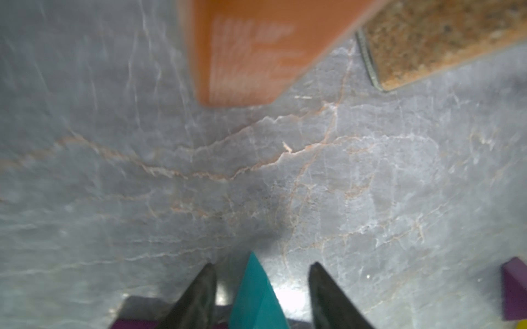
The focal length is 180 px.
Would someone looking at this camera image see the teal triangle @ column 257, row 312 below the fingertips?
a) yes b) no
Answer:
a
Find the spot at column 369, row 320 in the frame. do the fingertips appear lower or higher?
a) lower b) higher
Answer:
b
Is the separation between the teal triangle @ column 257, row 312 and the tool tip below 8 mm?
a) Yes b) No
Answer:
b
